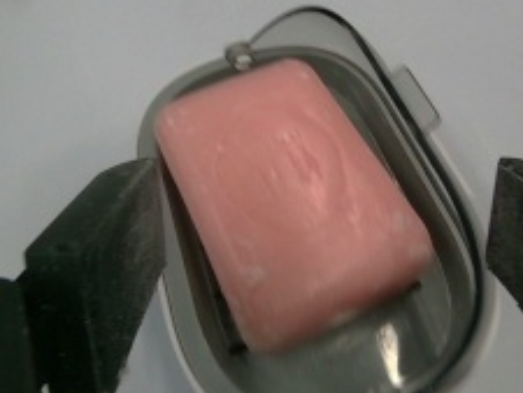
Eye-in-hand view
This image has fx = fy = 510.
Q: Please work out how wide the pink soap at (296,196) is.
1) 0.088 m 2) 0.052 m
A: 2
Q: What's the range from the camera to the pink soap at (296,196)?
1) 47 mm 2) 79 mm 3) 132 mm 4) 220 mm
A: 3
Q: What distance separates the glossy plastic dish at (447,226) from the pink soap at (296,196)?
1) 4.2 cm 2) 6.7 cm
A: 1
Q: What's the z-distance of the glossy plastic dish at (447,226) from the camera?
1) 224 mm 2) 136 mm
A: 2
